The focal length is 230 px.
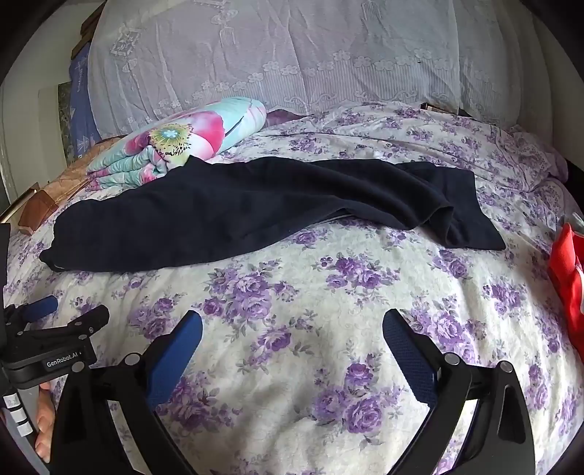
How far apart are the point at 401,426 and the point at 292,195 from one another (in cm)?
25.3

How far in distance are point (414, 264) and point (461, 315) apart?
0.06 metres

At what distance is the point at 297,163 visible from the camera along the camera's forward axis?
283 mm

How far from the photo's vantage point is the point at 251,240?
20.4 centimetres

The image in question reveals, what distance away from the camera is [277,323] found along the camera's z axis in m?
0.15

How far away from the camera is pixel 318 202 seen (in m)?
0.23

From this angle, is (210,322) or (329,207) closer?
(210,322)

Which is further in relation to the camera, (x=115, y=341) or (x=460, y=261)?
(x=460, y=261)

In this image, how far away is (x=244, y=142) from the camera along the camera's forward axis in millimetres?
529

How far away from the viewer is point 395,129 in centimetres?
42.7

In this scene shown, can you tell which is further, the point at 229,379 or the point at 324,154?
the point at 324,154

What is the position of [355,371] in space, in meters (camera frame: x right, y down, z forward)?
(0.036, 0.071, 0.115)

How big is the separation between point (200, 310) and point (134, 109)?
97.8cm

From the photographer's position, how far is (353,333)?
0.14 metres

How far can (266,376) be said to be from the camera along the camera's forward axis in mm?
119

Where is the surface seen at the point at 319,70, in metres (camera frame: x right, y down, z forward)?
(0.075, -0.507, 0.486)

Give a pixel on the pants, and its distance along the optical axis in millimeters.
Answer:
(256, 208), 250 millimeters

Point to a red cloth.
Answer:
[568, 270]

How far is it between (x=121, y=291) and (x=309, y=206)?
0.21m
